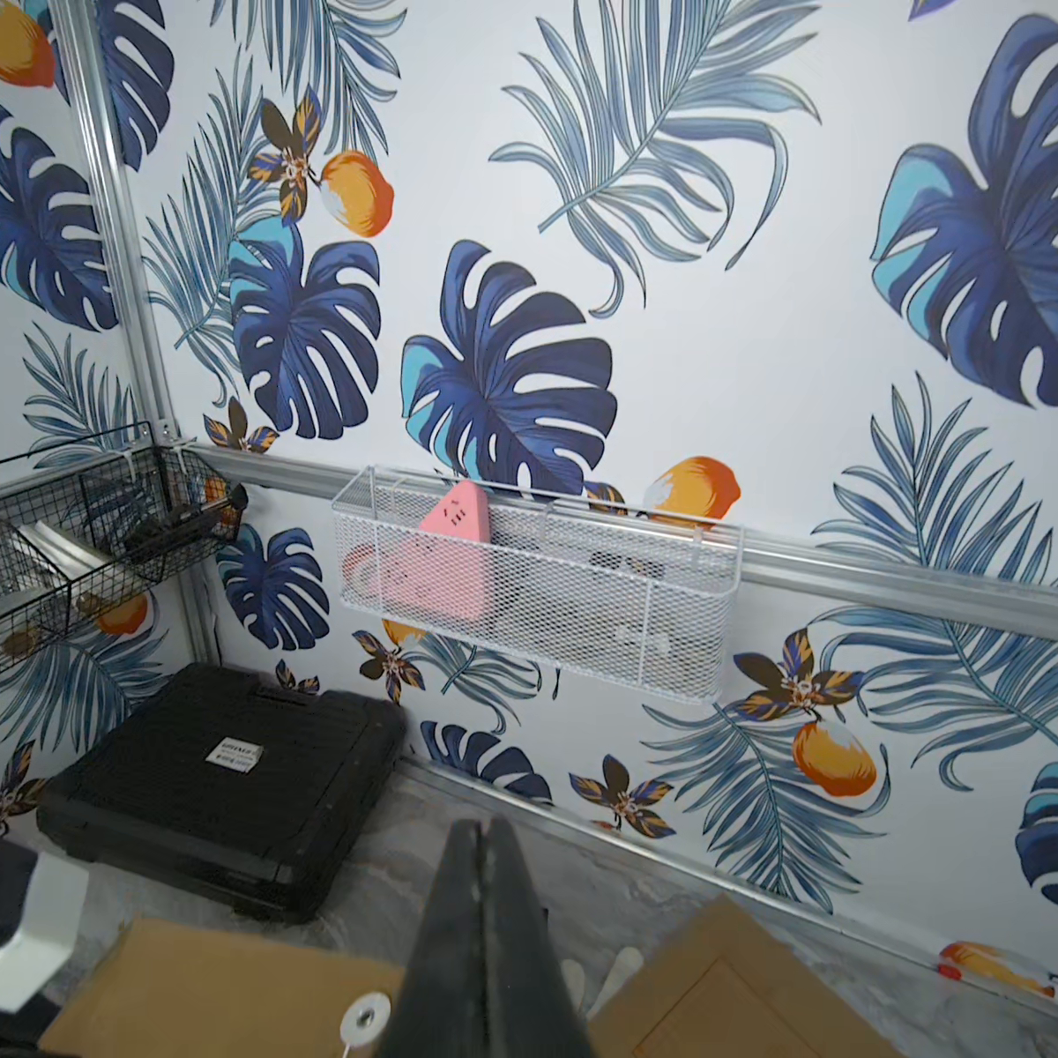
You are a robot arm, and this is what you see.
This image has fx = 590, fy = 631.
Let's figure out how wide the black case is.
361 millimeters.

